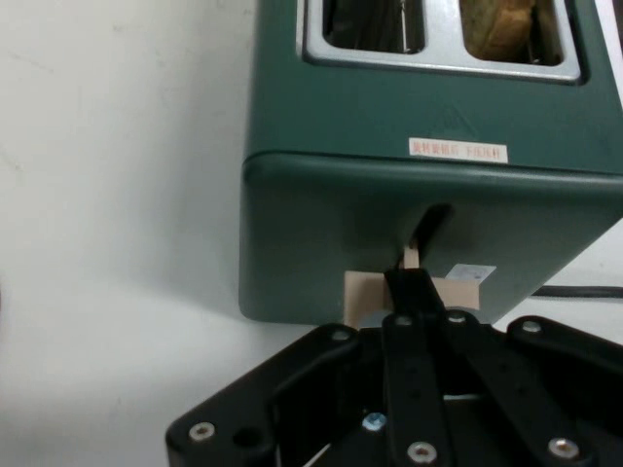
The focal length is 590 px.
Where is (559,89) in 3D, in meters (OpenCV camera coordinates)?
(0.079, -0.046, 0.190)

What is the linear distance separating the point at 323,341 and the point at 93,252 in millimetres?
215

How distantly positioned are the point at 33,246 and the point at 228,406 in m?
0.241

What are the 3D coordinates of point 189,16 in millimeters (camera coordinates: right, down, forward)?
(-81, -144, 394)

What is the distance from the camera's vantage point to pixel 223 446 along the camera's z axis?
10.4 centimetres

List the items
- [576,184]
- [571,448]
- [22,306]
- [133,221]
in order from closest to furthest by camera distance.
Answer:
[571,448]
[576,184]
[22,306]
[133,221]

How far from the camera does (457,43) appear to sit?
7.57 inches

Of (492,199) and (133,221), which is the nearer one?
(492,199)

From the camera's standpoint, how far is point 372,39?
0.947 feet

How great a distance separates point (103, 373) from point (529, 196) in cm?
21.9

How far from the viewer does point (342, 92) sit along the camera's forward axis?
18.0cm

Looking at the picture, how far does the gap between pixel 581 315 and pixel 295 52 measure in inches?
9.47

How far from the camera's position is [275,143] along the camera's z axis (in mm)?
170

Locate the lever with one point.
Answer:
[458,293]

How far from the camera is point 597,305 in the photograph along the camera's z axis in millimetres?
337

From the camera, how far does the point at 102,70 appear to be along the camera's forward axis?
369mm

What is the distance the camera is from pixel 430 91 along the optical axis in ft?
0.601

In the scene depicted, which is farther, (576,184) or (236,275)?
(236,275)
